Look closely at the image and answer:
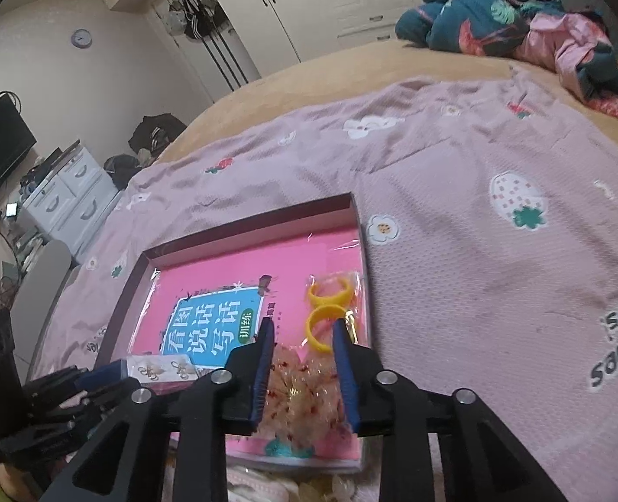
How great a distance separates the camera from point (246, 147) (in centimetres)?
48.9

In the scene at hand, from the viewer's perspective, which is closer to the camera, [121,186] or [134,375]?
[134,375]

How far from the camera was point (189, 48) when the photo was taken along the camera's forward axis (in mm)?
2210

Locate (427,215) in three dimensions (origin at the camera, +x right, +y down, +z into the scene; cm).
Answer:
(10.8, -3.3, 22.4)

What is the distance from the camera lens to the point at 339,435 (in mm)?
119

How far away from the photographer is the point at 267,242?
11.61 inches

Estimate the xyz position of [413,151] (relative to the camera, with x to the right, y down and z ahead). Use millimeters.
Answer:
(131, -125, 299)

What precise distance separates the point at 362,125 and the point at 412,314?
0.313 m

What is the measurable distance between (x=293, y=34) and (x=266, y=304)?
8.210 feet

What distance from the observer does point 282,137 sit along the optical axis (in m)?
0.448

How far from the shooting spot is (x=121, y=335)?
0.266m

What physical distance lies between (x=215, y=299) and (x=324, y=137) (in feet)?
0.957

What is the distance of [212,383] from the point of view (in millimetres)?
70

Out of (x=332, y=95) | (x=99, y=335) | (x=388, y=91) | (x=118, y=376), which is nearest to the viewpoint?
(x=118, y=376)

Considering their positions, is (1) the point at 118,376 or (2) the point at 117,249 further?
(2) the point at 117,249

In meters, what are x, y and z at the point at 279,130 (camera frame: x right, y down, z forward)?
(-0.057, -0.236, 0.478)

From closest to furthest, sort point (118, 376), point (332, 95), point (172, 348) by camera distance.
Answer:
point (118, 376), point (172, 348), point (332, 95)

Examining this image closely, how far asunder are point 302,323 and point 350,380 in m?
0.140

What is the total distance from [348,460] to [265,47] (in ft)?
8.792

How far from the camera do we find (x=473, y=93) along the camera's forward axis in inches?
14.05

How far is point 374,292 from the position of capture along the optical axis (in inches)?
8.21

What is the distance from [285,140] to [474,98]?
352 millimetres
